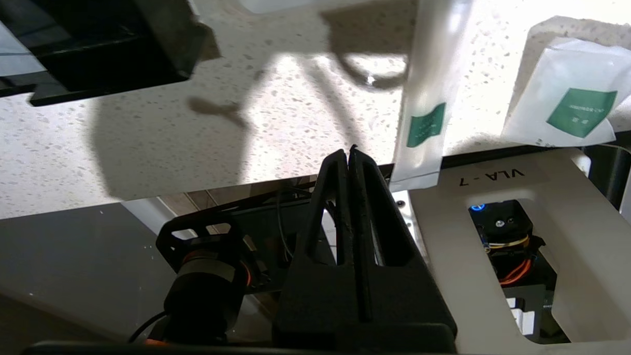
The point at <397, 67> sits 212mm from the camera.
The point at <83, 330> lies at a distance from the point at <77, 317> of about 81mm.
From the lens, the point at <14, 176> is about 296mm away.
The camera is separated from the point at <83, 330> by 1262mm.
The distance between the camera and the point at <246, 115> comes out to 242mm.
Between the point at <77, 317> and the point at <313, 17>, the one that comes first in depth is the point at <313, 17>.
Along the camera's viewing axis, the point at <444, 23> is 171mm out.
The straight-line distance between the point at <444, 23> and the point at <397, 67> is 44mm.
